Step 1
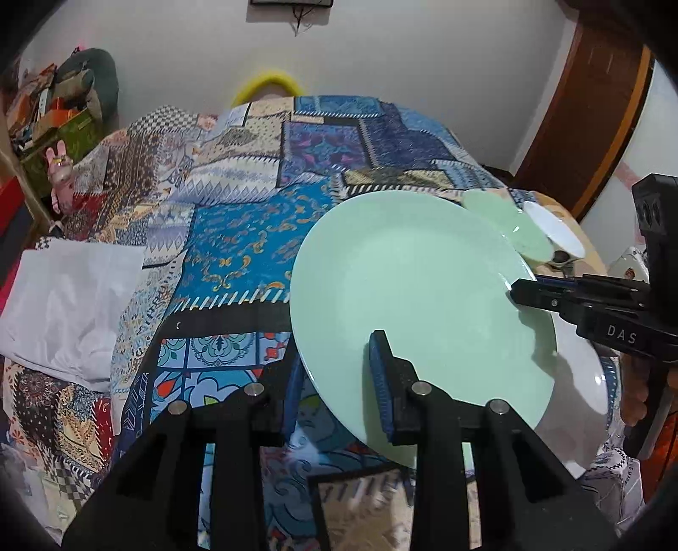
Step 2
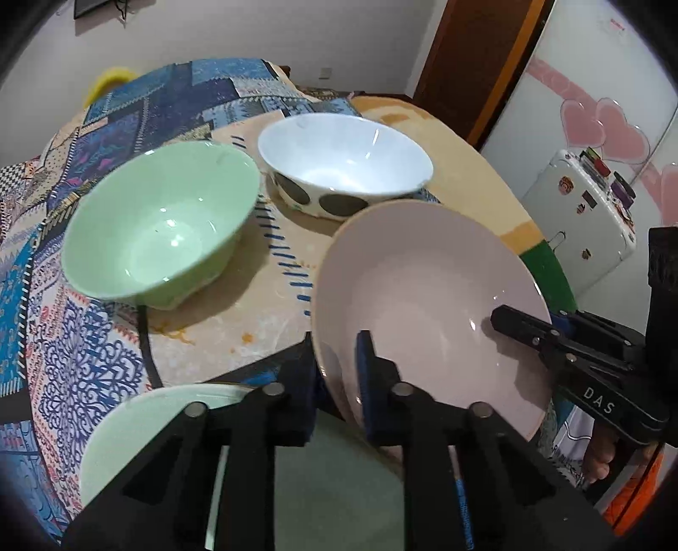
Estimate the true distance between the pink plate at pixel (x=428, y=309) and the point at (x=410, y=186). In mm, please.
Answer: 91 mm.
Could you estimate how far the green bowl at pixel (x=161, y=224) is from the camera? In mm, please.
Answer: 160 mm.
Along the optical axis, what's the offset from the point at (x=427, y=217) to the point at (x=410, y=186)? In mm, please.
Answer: 28 mm.
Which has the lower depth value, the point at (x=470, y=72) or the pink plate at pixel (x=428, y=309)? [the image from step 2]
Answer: The pink plate at pixel (x=428, y=309).
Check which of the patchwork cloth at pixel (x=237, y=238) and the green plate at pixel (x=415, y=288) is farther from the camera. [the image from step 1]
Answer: The patchwork cloth.
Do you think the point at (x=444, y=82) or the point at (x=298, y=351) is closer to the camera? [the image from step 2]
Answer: The point at (x=298, y=351).
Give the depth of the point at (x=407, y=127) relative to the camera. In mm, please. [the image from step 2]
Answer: 257 mm.
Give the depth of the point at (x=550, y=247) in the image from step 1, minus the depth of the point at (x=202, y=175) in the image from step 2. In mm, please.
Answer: 89 mm.
